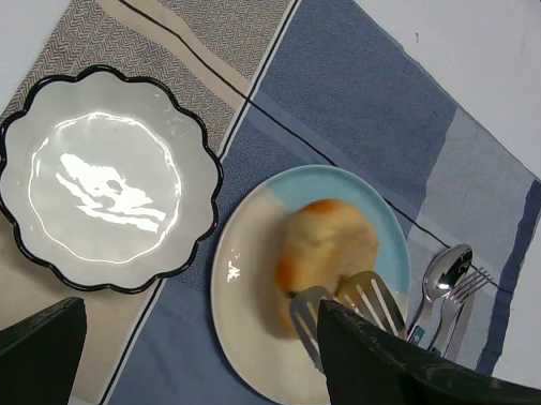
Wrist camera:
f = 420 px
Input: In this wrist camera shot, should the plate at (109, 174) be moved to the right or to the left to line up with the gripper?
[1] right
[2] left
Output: 1
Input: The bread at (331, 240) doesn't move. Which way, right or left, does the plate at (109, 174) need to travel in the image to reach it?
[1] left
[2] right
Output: 2
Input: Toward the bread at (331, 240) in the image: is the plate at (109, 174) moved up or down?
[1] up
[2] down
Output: 2
